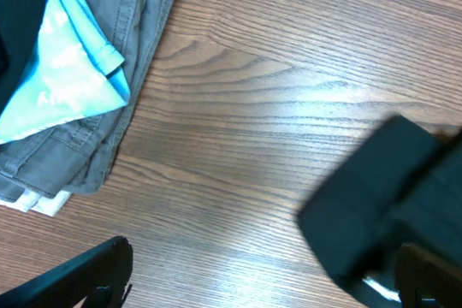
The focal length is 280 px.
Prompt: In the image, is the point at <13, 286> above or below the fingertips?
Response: below

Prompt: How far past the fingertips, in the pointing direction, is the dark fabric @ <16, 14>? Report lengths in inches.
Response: about 4.4 inches

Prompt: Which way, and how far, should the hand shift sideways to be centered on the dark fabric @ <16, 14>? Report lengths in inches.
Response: left 5.8 inches

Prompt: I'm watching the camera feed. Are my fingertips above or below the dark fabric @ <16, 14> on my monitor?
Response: below

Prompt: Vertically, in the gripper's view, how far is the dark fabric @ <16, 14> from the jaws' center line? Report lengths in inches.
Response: up 3.0 inches

